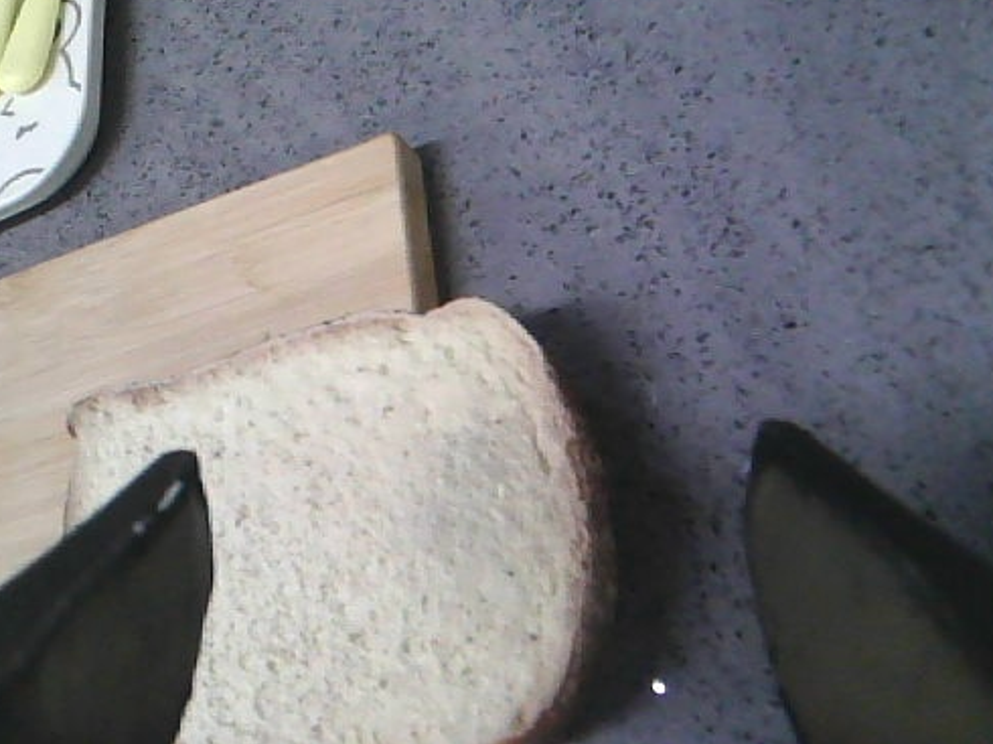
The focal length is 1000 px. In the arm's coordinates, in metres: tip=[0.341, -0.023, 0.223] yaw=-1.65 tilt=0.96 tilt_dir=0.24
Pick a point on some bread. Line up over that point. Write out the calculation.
Bread: pixel (373, 536)
Going straight down, the gripper lands at: (732, 652)
Offset right in the image ~ -0.067 m
Offset up in the image ~ 0.024 m
Image right, in the arm's axes = (cos(yaw), sin(yaw)) = (cos(-1.65), sin(-1.65)) = (-0.079, -0.997)
Image up, in the arm's axes = (-sin(yaw), cos(yaw)) = (0.997, -0.079)
Move = offset right * image right + offset up * image up = -0.067 * (-0.079, -0.997) + 0.024 * (0.997, -0.079) = (0.029, 0.065) m
Target = tip + move = (0.341, -0.023) + (0.029, 0.065) = (0.370, 0.042) m
Length of the move = sqrt(0.029**2 + 0.065**2) = 0.071 m
Already lined up (within 0.02 m)? 0.071 >= 0.02, so no
